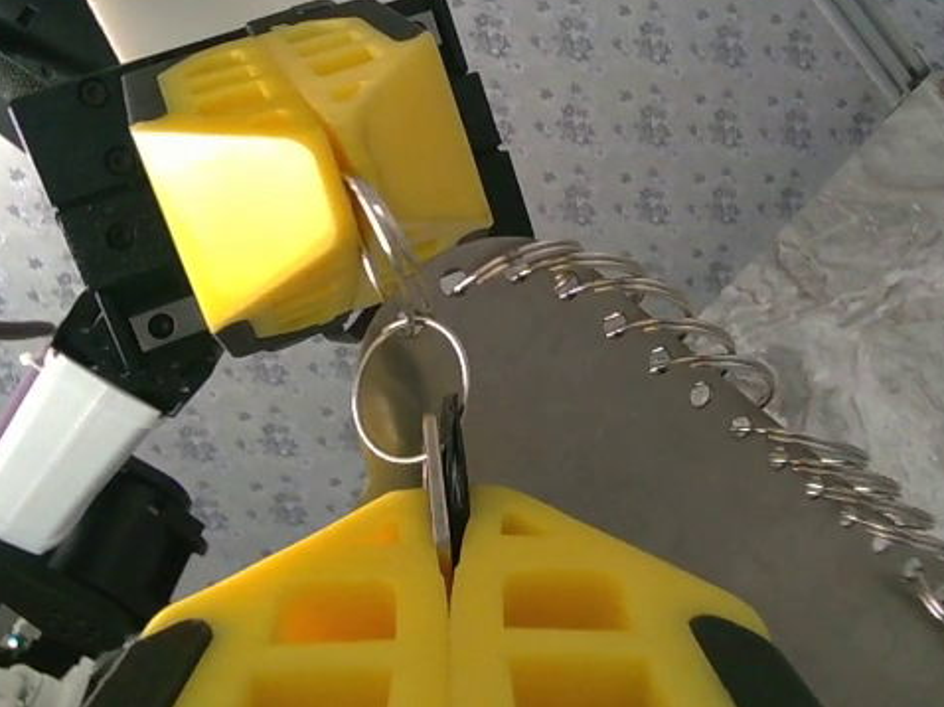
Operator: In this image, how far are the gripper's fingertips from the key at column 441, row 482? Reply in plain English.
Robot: Measured at the fingertips, my distance to the key at column 441, row 482 is 13 millimetres.
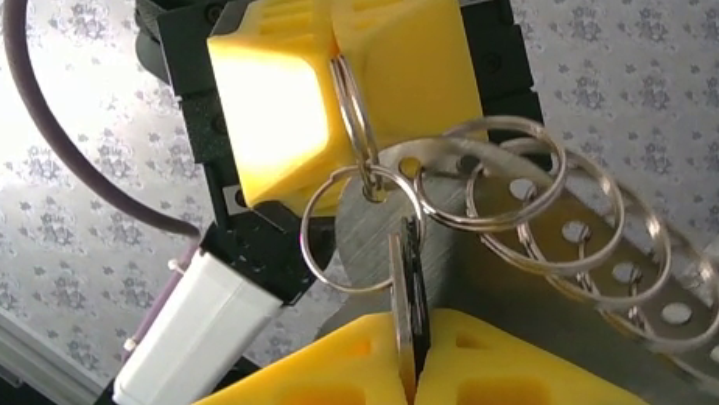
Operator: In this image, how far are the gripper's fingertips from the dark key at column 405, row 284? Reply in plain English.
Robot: Measured at the fingertips, my distance to the dark key at column 405, row 284 is 16 millimetres.
